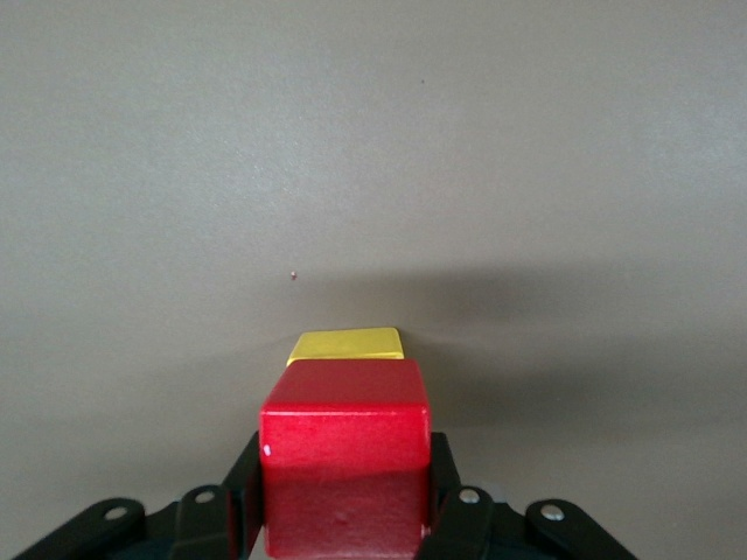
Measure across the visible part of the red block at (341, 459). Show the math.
Physical span ≈ 5.1 cm
Opposite edges: (262, 459), (428, 459)
Span in the image = 428 - 262 = 166 px
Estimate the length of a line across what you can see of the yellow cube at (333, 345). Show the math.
Physical span ≈ 5.0 cm
Opposite edges: (295, 348), (401, 342)
Span in the image = √((401 - 295)² + (348 - 342)²) = 106 px
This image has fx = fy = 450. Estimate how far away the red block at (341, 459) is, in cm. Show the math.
Distance = focal length · physical span / span in the image = 450 · 5.1 / 166 = 13.8 cm
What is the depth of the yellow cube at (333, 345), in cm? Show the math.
Distance = focal length · physical span / span in the image = 450 · 5.0 / 106 = 21.2 cm
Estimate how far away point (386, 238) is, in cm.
23.2
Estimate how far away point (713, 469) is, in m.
0.256
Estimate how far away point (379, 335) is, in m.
0.225
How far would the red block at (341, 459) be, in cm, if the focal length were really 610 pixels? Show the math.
Distance = focal length · physical span / span in the image = 610 · 5.1 / 166 = 18.7 cm
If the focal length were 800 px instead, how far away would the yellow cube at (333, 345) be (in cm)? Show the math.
Distance = focal length · physical span / span in the image = 800 · 5.0 / 106 = 37.7 cm
